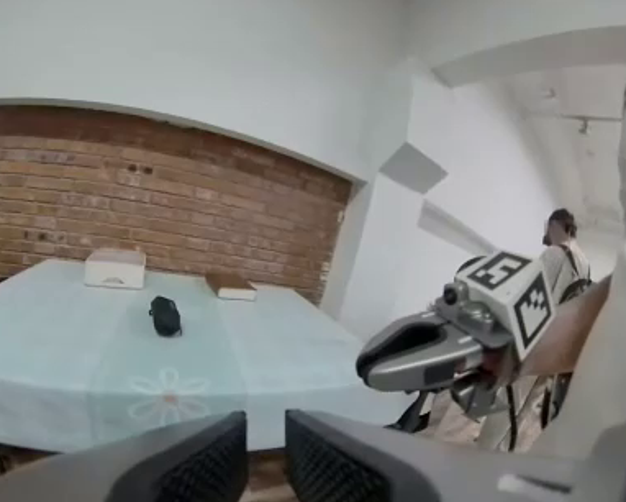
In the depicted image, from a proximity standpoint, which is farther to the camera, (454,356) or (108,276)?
(108,276)

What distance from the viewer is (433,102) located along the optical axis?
48.52 inches

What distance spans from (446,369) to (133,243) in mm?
1179

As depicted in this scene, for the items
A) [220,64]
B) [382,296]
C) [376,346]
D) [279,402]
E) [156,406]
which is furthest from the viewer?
[382,296]

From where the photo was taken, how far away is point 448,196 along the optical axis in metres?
1.706

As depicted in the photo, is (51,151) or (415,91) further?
(415,91)

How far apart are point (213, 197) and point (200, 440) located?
1.155 m

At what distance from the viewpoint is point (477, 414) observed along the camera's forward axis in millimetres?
216

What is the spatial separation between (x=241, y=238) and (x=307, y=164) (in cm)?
52.1

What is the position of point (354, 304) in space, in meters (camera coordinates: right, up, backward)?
(0.237, -0.291, -1.365)

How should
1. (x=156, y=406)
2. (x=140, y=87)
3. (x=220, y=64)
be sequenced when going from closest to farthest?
(x=156, y=406) → (x=140, y=87) → (x=220, y=64)

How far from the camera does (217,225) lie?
1.117 meters

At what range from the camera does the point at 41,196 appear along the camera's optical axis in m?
0.682

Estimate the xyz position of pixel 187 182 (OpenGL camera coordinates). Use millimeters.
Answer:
(-550, 325, -1022)

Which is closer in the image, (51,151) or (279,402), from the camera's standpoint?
(279,402)

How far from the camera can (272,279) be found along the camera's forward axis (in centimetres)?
130.9

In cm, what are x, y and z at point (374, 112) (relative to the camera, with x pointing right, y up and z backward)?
(35.0, 75.7, -132.0)

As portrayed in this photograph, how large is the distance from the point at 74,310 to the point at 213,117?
88.0 cm

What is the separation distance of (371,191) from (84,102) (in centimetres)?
136.3

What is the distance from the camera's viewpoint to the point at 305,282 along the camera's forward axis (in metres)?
1.417

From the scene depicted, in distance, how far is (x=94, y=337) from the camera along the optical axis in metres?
0.371

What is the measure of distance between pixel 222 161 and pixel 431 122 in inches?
42.39

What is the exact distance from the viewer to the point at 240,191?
3.784 feet
